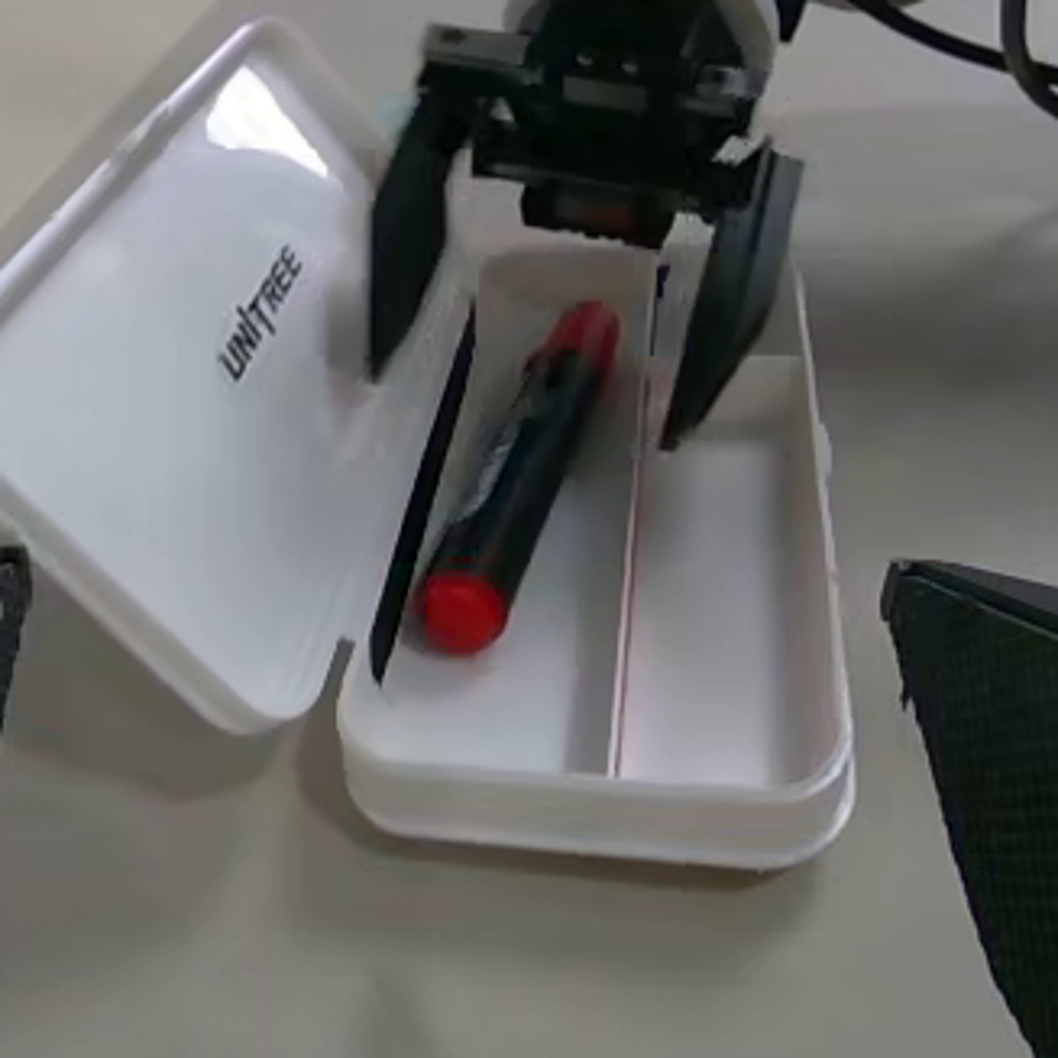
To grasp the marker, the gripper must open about 1.7 centimeters.
